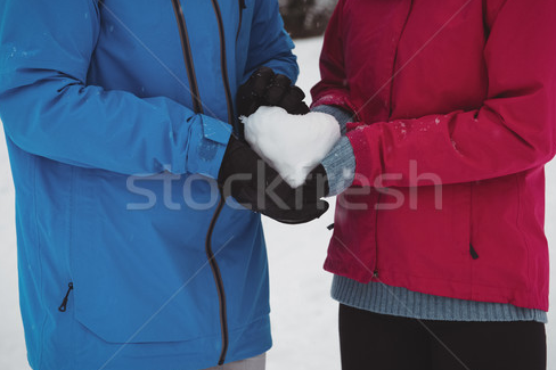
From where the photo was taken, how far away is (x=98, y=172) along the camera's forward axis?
1361 mm

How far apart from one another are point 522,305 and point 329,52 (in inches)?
41.4

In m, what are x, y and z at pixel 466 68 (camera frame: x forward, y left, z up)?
(1.39, -0.50, 0.31)

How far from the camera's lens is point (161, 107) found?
131cm

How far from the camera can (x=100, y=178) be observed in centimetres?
136

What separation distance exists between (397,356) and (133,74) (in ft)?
3.59

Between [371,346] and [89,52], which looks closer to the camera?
[89,52]

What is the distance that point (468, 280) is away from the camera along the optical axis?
138 centimetres

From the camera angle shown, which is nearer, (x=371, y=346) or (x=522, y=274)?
(x=522, y=274)

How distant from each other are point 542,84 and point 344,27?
700 mm

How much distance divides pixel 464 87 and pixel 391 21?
284 mm

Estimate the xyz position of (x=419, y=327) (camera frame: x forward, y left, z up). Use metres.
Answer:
(1.50, -0.41, -0.41)

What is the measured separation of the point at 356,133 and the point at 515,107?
407 mm

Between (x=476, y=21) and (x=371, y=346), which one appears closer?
(x=476, y=21)

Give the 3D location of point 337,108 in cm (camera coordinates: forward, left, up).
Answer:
(175, -20, 25)

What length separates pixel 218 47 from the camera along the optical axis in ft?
4.74

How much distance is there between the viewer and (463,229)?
141 centimetres

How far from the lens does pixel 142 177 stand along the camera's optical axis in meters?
1.40

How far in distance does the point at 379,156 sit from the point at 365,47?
0.38 m

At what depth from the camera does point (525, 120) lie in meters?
1.26

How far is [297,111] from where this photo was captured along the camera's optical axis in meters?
1.60
